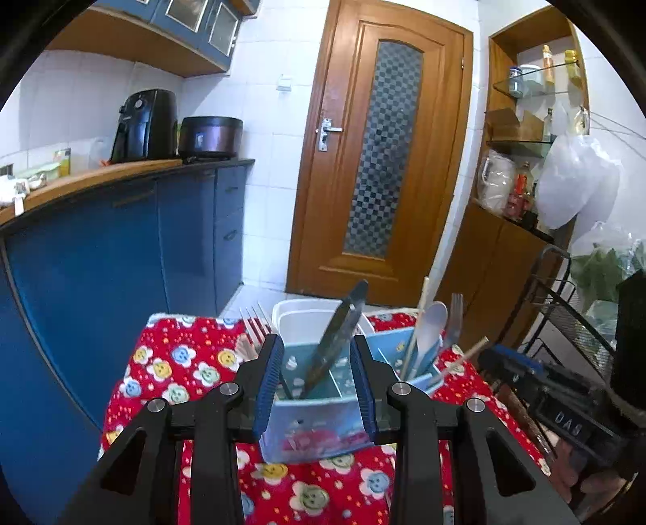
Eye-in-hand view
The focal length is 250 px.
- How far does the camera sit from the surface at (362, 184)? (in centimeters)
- Depth: 125.4 cm.
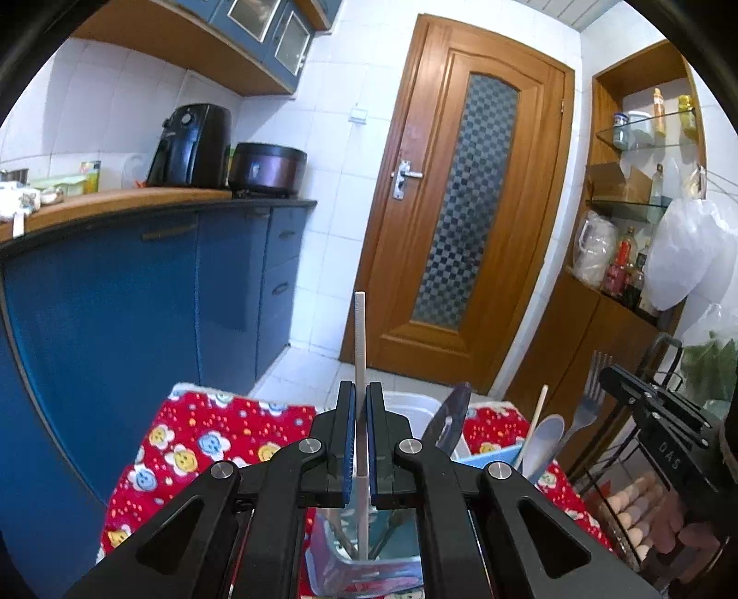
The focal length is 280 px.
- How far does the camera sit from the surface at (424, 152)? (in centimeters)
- Depth: 108.2 cm.
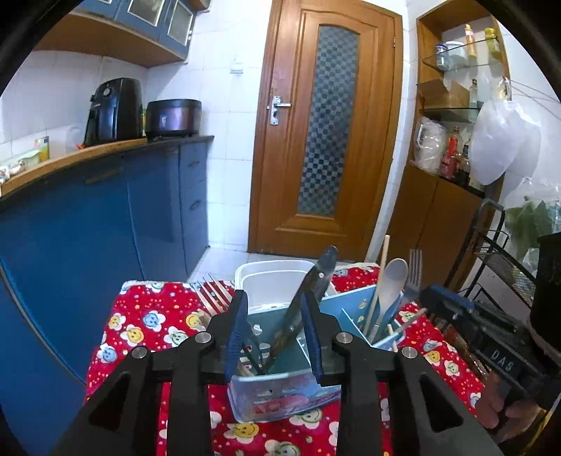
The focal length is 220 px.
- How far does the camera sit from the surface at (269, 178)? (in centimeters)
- Depth: 127.8 cm.
